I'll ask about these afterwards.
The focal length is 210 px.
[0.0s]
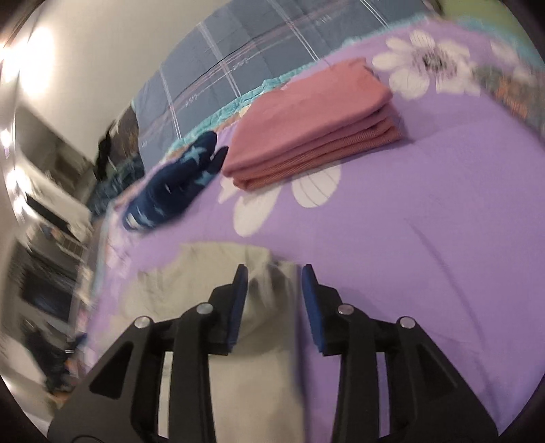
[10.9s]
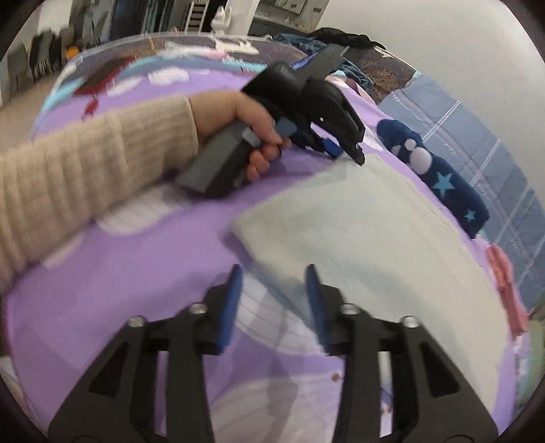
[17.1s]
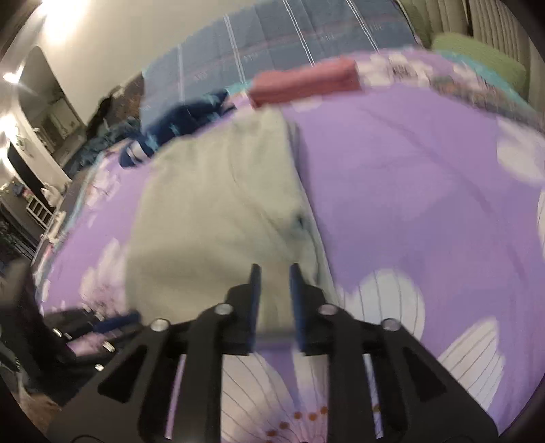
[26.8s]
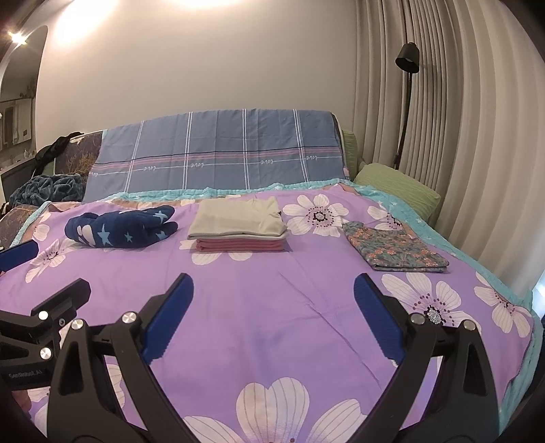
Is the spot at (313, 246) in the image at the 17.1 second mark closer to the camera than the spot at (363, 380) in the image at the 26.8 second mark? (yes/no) Yes
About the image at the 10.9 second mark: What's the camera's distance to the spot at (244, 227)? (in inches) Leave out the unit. 6.0
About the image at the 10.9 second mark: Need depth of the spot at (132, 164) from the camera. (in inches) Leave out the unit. 4.8
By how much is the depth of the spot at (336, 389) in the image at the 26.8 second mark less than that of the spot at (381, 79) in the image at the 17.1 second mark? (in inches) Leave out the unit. 7.8
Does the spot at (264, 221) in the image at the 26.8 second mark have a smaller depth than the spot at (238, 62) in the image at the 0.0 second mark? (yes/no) Yes
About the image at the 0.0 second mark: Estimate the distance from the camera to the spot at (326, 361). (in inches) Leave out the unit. 4.3
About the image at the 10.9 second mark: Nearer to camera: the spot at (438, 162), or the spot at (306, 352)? spot at (306, 352)
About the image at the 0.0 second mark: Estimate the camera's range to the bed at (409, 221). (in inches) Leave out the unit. 4.8
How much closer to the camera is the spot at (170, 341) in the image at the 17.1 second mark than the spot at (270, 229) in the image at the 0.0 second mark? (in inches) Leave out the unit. 5.2
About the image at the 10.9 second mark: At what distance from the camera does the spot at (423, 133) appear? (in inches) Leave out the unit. 28.3
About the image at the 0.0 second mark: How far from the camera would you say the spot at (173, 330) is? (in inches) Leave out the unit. 2.7
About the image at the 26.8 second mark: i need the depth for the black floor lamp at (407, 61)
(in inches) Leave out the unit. 25.2
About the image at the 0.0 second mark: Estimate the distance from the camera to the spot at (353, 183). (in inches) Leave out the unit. 6.6
